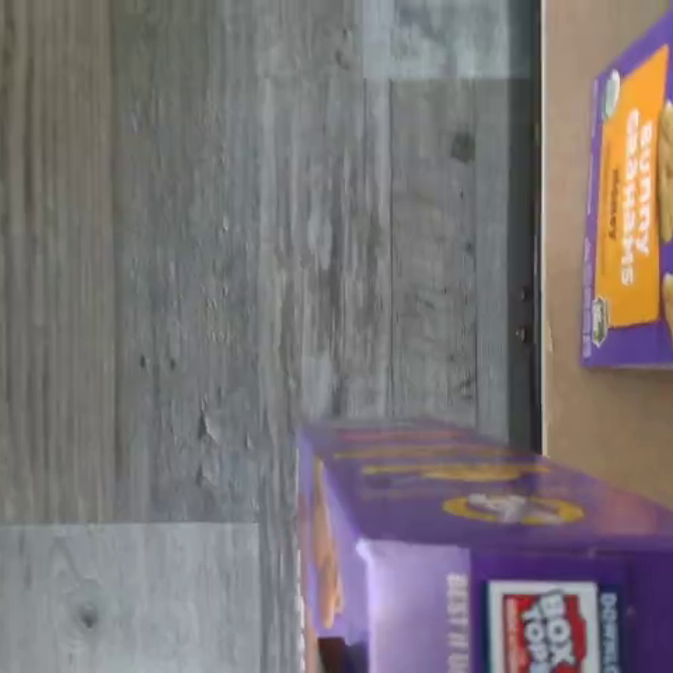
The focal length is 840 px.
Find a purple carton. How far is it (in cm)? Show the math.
Location: (642, 251)
Edge pixels: (642, 37), (642, 366)
Size in the image = 366 − 37 = 329 px
Physical size ≈ 13.4 cm
Distance = focal length × physical size / size in the image = 840 × 13.4 / 329 = 34.2 cm
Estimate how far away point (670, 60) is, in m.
0.32
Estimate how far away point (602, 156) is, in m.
0.39
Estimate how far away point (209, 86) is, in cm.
47.8
